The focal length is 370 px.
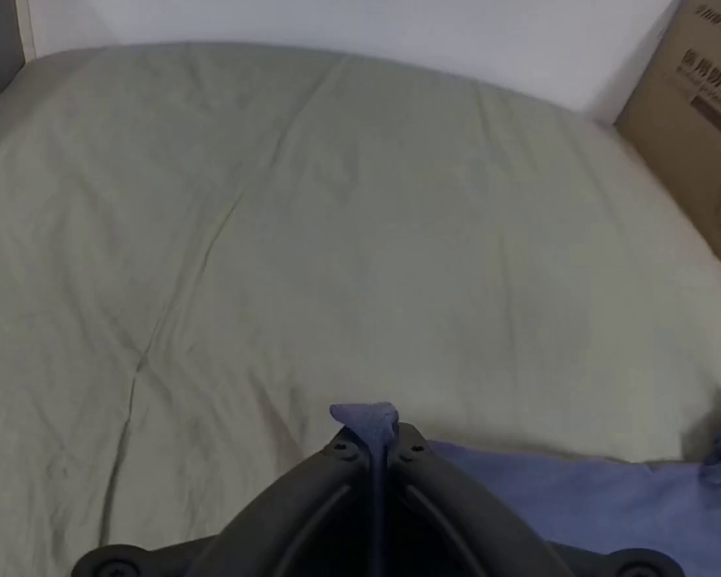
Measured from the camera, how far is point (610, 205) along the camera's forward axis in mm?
493

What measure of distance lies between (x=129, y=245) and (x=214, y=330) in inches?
4.65

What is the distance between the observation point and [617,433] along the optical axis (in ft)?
0.850

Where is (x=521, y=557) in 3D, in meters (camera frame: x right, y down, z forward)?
(0.027, 0.048, 0.050)

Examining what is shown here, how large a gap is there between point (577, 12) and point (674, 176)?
44.4 centimetres

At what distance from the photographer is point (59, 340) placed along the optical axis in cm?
22.0

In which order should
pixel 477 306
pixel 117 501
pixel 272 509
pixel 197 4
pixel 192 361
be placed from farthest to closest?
1. pixel 197 4
2. pixel 477 306
3. pixel 192 361
4. pixel 117 501
5. pixel 272 509

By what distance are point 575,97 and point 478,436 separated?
92.0 cm

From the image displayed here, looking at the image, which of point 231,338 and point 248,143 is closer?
point 231,338

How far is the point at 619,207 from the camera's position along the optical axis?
0.498 meters

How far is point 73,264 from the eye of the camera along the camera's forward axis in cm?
25.9

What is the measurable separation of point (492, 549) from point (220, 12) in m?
0.850

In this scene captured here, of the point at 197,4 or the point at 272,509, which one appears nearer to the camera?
the point at 272,509

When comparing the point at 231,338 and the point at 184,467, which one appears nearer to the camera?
the point at 184,467

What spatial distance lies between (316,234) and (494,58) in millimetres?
681

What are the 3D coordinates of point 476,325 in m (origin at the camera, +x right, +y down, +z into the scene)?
(0.098, 0.032, 0.304)

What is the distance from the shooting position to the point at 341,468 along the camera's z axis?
0.087 metres

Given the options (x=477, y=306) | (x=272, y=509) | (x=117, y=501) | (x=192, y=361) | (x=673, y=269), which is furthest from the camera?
(x=673, y=269)

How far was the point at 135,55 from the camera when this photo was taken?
20.82 inches

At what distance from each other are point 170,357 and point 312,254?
144 millimetres

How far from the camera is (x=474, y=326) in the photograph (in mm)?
302

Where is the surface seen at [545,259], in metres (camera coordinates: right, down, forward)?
(0.203, -0.031, 0.374)

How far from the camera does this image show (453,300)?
315 mm
